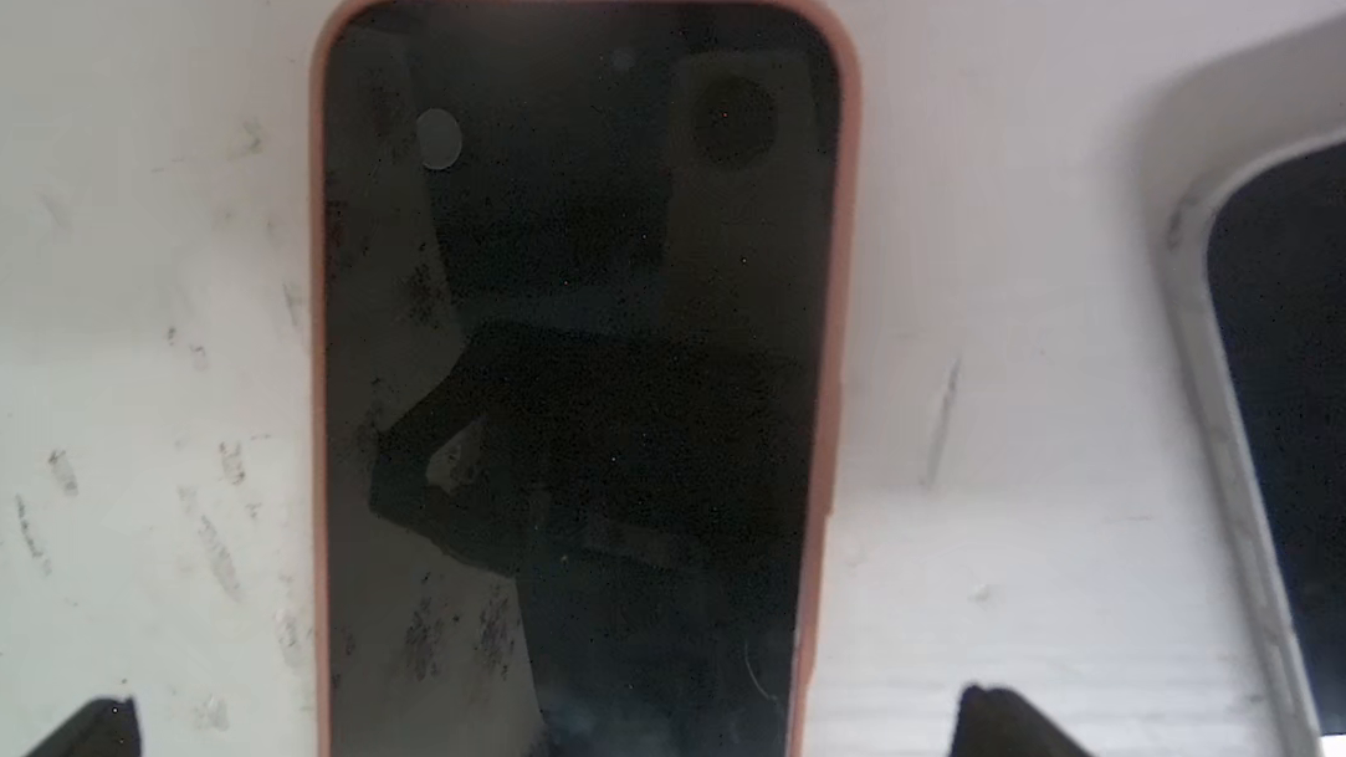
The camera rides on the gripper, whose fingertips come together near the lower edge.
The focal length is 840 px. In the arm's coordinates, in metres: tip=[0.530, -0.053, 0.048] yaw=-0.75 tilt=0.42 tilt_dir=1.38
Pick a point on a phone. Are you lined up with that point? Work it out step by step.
Phone: at (566, 369)
Where the gripper would land: (598, 615)
Error right in the image ≈ -0.004 m
Error up in the image ≈ 0.033 m
Image right, in the arm's axes = (cos(yaw), sin(yaw)) = (cos(-0.75), sin(-0.75)) = (0.732, -0.682)
Image up, in the arm's axes = (-sin(yaw), cos(yaw)) = (0.682, 0.732)
Move = error right × image right + error up × image up = -0.004 × (0.732, -0.682) + 0.033 × (0.682, 0.732) = (0.020, 0.027) m
Target = tip + move = (0.530, -0.053) + (0.020, 0.027) = (0.550, -0.026) m
Distance to move = √(0.020² + 0.027²) = 0.034 m
Lined up (within 0.02 m)? 0.034 ≥ 0.02, so no
